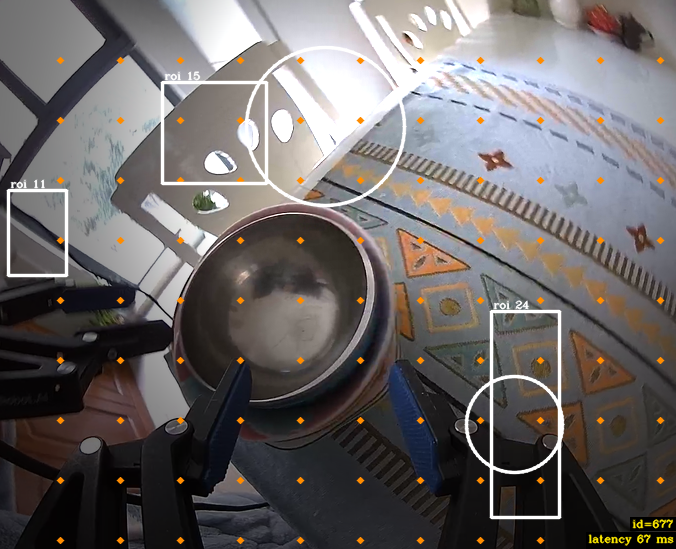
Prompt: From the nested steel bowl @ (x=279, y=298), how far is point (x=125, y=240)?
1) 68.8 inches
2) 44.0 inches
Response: 1) 68.8 inches

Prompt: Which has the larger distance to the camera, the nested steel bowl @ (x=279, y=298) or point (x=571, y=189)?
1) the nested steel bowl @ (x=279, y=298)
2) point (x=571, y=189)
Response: 2) point (x=571, y=189)

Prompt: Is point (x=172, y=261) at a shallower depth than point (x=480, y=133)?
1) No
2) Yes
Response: 1) No

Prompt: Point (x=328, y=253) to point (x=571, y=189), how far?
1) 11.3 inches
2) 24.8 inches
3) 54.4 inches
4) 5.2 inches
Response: 1) 11.3 inches

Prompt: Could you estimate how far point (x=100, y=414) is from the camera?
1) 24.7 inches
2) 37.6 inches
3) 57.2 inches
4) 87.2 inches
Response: 2) 37.6 inches

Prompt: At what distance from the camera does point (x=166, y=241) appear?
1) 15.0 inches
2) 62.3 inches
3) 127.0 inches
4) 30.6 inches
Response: 1) 15.0 inches

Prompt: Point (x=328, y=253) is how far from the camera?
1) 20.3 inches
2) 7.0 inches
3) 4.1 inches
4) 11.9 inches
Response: 2) 7.0 inches

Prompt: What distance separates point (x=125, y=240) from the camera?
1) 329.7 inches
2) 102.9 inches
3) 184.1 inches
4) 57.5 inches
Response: 4) 57.5 inches

